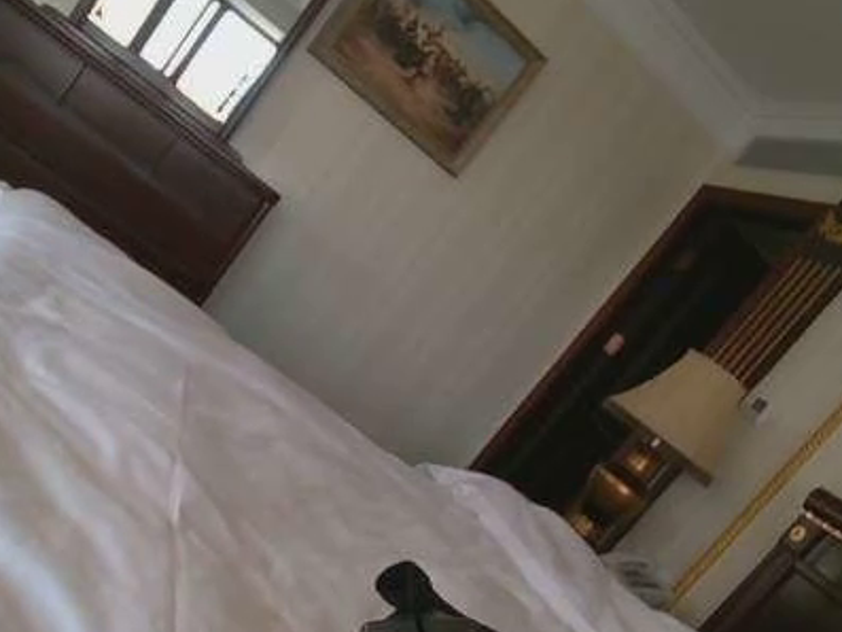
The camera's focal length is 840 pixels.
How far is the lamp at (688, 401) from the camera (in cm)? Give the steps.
Actual size ~ 30.5 cm
Edges: (660, 438), (717, 365)
Apparent size = sqrt((717 - 660)**2 + (438 - 365)**2) = 93 px
Depth = focal length * actual size / apparent size = 840 * 30.5 / 93 = 275.5 cm
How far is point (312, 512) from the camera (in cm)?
102.6
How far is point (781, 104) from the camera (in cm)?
355.4
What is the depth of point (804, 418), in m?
2.622
